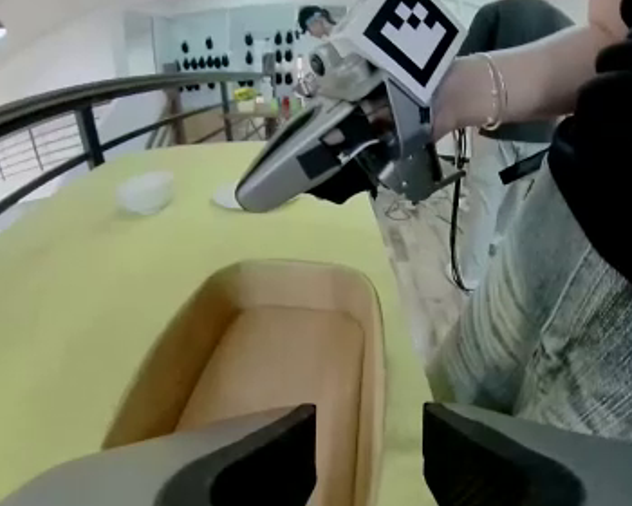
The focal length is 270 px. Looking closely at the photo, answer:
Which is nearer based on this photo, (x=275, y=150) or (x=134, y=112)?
(x=275, y=150)

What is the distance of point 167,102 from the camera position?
334.9 centimetres

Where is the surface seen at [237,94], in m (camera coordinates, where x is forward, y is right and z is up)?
(1.776, -0.570, 1.087)

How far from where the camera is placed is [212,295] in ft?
0.752

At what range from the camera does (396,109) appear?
0.508 ft

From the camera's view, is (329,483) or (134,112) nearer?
(329,483)

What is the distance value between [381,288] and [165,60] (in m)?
6.356

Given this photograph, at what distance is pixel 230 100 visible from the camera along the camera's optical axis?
2.056 metres

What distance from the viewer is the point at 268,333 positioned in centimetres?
22.8

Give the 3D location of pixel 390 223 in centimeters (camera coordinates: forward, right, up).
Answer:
(223.1, 62.5, 25.8)

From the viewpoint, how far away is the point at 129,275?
0.301m

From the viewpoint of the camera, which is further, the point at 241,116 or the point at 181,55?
the point at 181,55

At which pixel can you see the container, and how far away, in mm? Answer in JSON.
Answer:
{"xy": [269, 371], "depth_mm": 197}

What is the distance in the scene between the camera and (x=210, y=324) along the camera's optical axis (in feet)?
0.727

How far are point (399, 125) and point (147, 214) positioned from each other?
1.411 feet

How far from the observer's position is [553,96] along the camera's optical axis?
158mm

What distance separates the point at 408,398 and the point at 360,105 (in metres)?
0.204

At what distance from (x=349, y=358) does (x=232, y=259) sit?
18.8 centimetres
